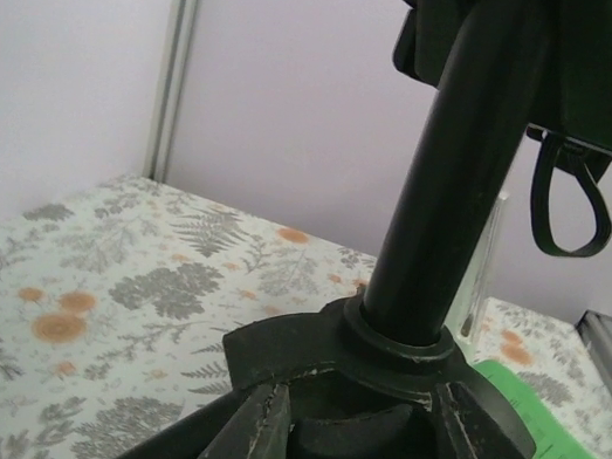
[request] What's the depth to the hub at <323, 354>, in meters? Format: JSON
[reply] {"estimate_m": 0.102}
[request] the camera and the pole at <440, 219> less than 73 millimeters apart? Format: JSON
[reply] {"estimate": false}
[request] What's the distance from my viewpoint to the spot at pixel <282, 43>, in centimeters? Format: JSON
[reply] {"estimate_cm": 74.5}
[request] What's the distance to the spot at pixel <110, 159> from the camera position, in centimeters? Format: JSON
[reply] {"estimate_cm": 73.3}
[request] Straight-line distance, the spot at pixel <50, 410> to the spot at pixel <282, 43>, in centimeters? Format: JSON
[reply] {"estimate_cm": 56.9}
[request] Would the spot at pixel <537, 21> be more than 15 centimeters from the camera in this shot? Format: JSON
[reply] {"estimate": false}
